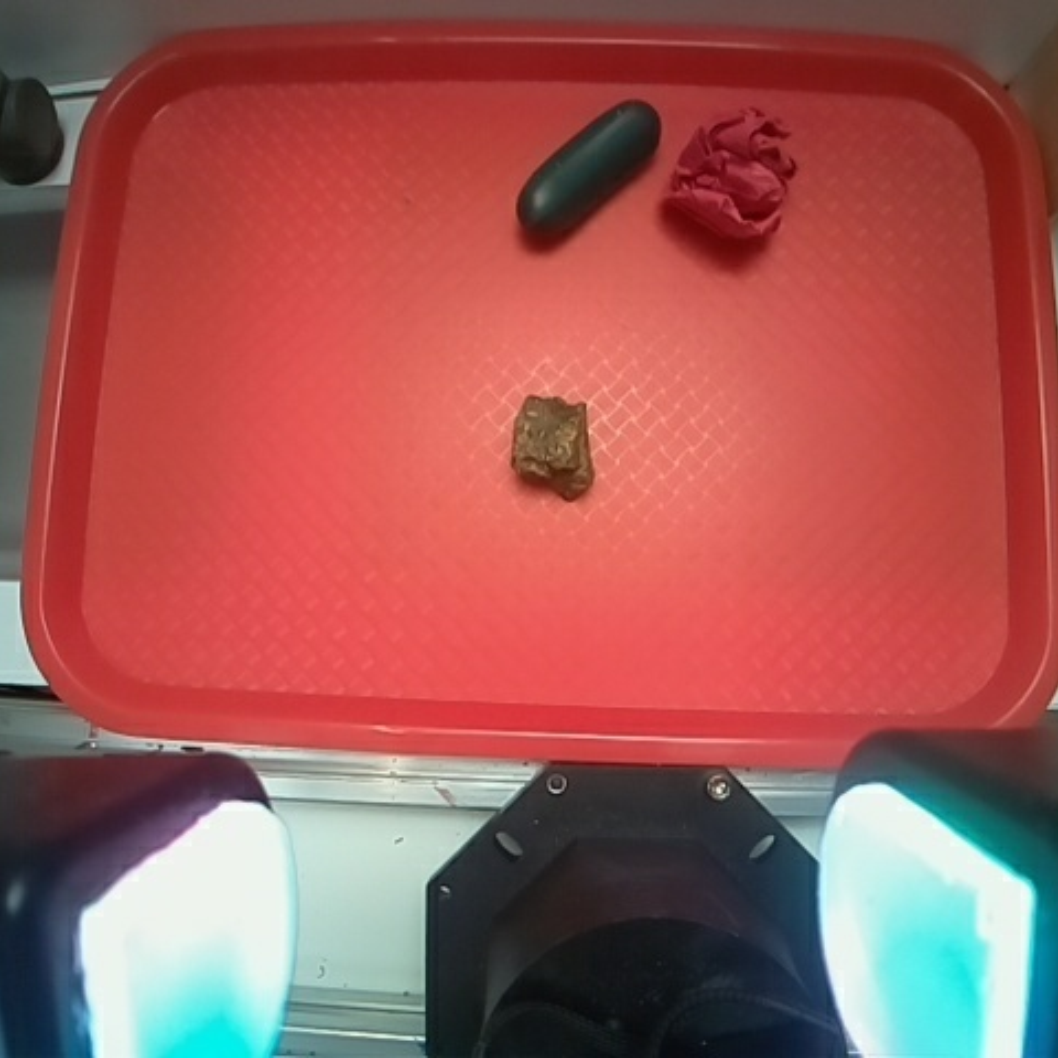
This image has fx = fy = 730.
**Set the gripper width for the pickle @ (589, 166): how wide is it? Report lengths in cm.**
2.8 cm

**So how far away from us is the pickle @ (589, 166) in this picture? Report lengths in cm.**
29.5 cm

